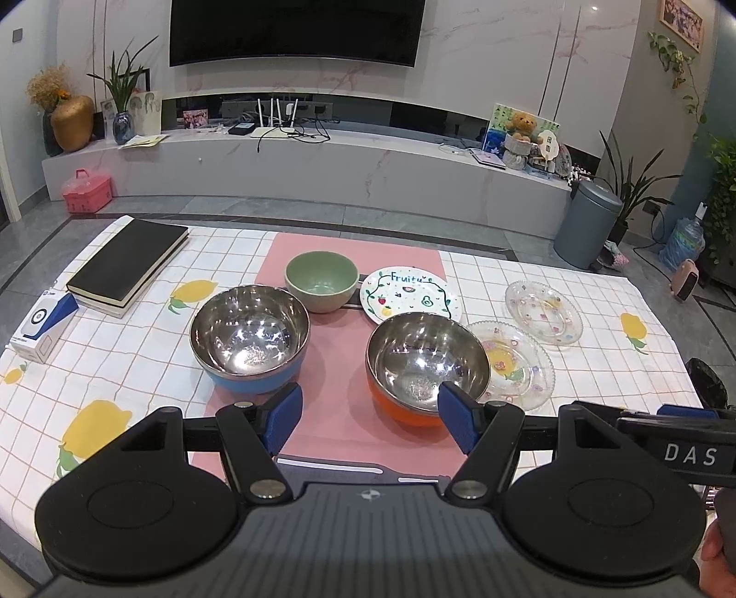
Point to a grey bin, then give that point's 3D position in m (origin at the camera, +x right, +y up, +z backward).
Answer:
(587, 223), at (1.009, 0.390, -1.318)

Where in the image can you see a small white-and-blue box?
[44, 324]

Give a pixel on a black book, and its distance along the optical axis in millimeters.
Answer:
(127, 260), 448 millimeters

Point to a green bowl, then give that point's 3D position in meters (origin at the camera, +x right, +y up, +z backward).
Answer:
(322, 280), at (-0.064, 0.038, -0.474)

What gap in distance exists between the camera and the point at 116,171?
4.534 feet

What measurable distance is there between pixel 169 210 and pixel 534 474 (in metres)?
1.740

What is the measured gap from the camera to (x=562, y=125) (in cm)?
141.7

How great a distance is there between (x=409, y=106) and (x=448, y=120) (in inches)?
8.32

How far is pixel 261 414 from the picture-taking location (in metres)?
0.100

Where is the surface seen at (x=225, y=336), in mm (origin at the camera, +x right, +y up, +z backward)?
(-156, -31, -350)

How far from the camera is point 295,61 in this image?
4.246 ft

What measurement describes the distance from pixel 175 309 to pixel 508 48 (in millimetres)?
1729

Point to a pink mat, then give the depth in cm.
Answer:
(343, 405), 35.5 cm

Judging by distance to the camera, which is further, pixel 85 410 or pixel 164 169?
pixel 164 169

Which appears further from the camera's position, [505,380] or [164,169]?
[164,169]

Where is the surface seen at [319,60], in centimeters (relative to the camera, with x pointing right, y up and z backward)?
(-23.2, 116.1, -129.2)

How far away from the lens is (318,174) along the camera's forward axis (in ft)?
4.789

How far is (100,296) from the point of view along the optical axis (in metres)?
0.385

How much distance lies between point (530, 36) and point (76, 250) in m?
2.336

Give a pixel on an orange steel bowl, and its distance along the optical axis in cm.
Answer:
[426, 366], 37.4 cm

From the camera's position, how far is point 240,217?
138.9cm

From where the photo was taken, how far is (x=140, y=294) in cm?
43.1

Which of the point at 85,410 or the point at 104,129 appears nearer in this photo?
the point at 85,410
